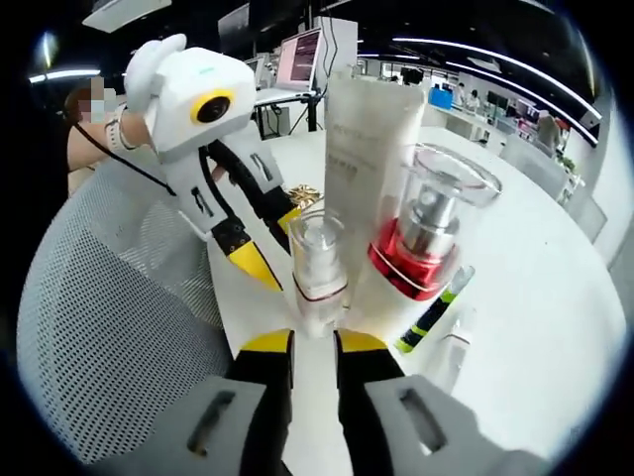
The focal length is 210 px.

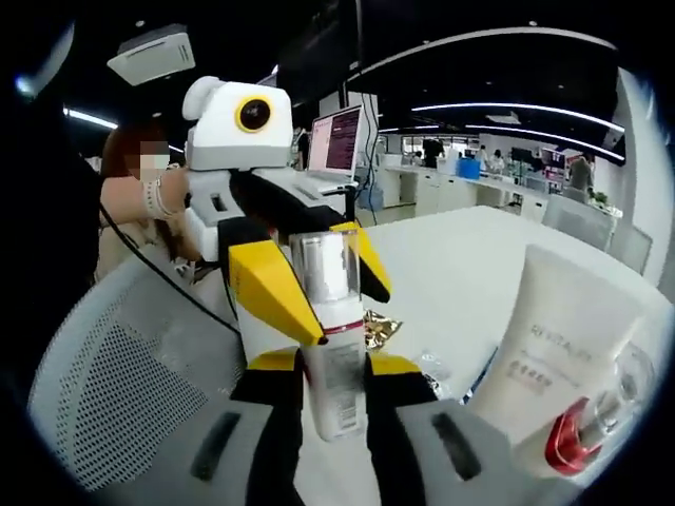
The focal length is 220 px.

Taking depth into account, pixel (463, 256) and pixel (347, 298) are 46 cm apart.
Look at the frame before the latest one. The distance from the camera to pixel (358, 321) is 12 cm.
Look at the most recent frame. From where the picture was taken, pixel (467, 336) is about 24 cm away.
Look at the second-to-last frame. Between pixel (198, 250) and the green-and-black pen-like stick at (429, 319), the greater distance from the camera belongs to pixel (198, 250).
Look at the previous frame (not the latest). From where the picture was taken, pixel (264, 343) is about 9 cm away.
